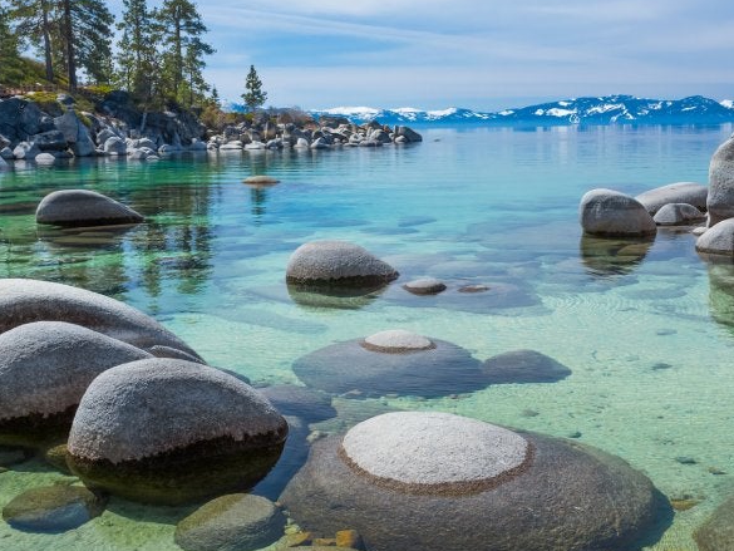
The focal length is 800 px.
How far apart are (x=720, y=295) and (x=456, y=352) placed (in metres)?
4.92

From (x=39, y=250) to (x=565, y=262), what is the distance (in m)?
10.3

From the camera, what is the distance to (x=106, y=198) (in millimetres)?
20793

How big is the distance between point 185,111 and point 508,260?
68.4 metres

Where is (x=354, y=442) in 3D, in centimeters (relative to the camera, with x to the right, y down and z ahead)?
(-8, 113, 552)

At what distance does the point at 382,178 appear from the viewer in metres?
40.3

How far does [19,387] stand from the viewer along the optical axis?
246 inches

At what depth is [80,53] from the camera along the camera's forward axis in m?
75.5

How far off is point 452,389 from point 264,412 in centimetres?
201

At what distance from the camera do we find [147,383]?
5.58 meters

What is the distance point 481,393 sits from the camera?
23.6ft

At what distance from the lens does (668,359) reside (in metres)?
8.21

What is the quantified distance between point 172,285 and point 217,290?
0.83 metres

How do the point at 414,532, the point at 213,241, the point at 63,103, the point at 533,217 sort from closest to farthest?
1. the point at 414,532
2. the point at 213,241
3. the point at 533,217
4. the point at 63,103

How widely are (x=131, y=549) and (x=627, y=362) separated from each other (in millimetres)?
5344

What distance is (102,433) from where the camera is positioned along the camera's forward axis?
5.45 m

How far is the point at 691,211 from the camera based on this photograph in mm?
19509

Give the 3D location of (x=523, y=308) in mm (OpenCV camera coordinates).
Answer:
(2133, 441, 10742)

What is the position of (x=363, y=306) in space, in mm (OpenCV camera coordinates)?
(-36, 422, 10988)

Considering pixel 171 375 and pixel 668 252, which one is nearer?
pixel 171 375

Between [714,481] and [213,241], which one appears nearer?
[714,481]

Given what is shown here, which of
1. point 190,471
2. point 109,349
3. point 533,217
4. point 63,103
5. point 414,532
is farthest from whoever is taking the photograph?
point 63,103
